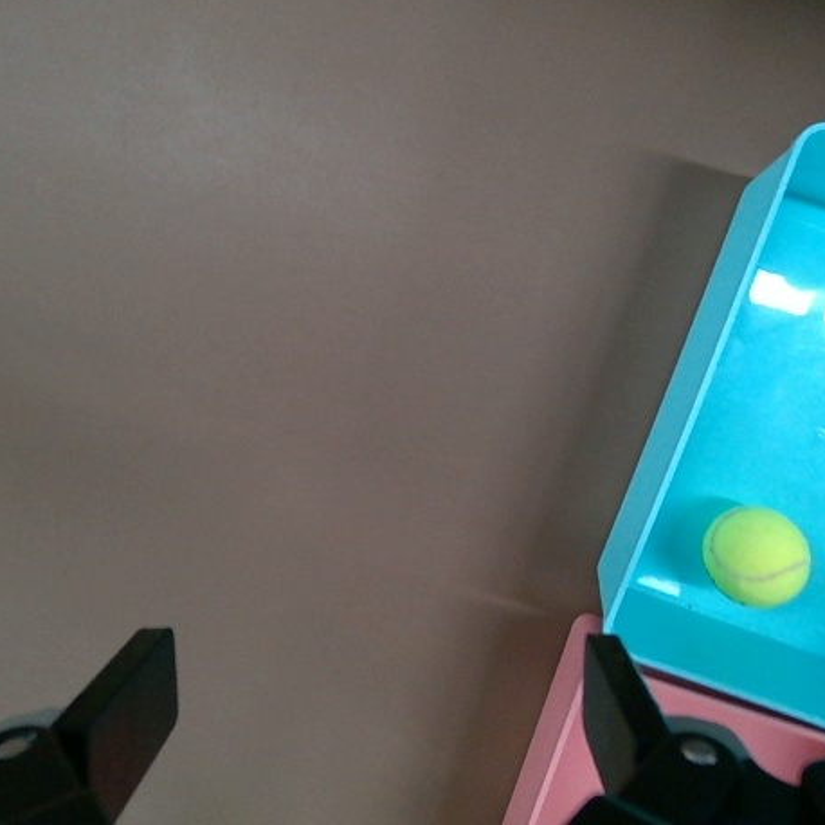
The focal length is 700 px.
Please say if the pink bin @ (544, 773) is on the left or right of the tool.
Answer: Looks like right.
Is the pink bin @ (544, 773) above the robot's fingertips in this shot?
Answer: No.
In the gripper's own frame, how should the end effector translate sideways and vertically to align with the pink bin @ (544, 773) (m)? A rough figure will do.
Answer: It's 0.08 metres right and 0.20 metres down.
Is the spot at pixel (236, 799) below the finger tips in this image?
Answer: Yes.
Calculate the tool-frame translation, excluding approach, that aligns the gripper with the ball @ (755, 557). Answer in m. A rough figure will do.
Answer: Shift 0.22 metres right and 0.07 metres down.
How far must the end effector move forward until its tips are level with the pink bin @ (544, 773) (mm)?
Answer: 240 millimetres or so.
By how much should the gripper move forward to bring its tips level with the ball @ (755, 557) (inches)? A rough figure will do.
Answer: It's 10 inches.
